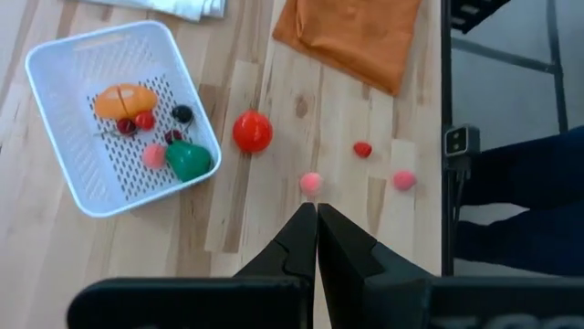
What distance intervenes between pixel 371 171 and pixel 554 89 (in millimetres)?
2111

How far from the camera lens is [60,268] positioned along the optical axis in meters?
0.342

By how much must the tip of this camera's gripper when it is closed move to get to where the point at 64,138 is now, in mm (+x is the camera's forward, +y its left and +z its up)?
(198, 252, 49)

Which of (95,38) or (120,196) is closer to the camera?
(95,38)

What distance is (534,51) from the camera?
1.864 meters

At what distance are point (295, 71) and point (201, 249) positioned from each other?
29.5 cm

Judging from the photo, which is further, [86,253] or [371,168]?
[371,168]

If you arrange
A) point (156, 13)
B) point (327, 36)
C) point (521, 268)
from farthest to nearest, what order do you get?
1. point (521, 268)
2. point (327, 36)
3. point (156, 13)

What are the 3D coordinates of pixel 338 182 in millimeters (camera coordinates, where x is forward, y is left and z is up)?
(446, -68, -23)

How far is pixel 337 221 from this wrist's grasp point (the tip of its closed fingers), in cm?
2.2

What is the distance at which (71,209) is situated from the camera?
356mm

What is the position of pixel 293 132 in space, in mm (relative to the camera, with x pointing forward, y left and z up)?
(443, 1, 51)

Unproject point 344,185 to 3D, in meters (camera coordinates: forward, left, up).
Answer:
(0.447, -0.076, -0.028)

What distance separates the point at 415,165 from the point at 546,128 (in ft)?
6.058

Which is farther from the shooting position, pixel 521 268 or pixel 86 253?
pixel 521 268

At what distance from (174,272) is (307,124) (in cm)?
27.3

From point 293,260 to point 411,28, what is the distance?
571mm

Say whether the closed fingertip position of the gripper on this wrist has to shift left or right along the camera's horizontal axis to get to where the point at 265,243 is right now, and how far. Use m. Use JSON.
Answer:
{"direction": "left", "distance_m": 0.048}

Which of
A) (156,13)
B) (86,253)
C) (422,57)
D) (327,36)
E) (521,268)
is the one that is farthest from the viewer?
(521,268)

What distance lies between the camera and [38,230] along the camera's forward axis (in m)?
0.344

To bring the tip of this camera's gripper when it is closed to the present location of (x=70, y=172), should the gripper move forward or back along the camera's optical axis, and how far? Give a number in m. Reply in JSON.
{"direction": "forward", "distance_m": 0.183}

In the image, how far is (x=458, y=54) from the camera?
5.558ft

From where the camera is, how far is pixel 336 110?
467 mm

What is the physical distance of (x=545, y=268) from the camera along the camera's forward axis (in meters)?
0.725

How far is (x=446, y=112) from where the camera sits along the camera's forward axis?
51.9cm

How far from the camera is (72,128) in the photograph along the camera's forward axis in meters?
0.334

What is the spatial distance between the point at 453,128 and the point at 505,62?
68.98 inches
